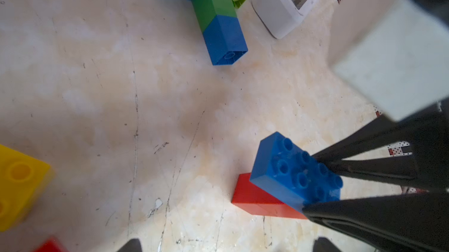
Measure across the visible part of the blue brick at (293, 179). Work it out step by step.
Actual size ≈ 3.5 cm
Endpoints: (281, 200), (309, 155)
Size in pixels = √((309 - 281)² + (200 - 155)²) = 53 px
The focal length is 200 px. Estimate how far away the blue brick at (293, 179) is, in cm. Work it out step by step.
Depth = focal length × actual size / size in pixels = 200 × 3.5 / 53 = 13.2 cm
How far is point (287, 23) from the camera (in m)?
0.30
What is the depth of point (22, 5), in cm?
14.2
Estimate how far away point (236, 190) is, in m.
0.21
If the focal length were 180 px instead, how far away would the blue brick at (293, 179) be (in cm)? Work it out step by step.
Depth = focal length × actual size / size in pixels = 180 × 3.5 / 53 = 11.9 cm
